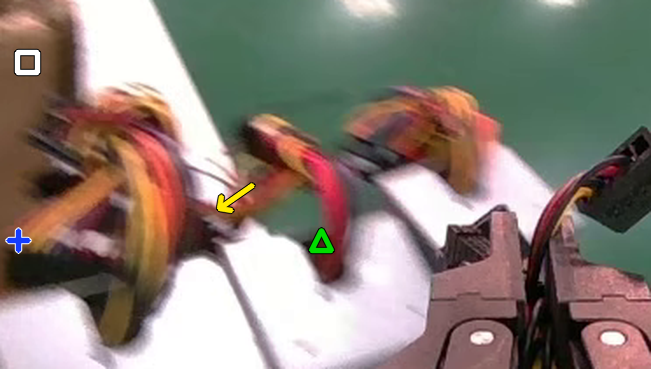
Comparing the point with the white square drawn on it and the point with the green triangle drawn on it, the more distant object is the point with the white square drawn on it.
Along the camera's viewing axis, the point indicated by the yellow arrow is 33.5 centimeters out.
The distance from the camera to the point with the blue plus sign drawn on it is 30.5 centimeters.
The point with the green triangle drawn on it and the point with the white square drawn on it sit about 15.8 centimeters from each other.
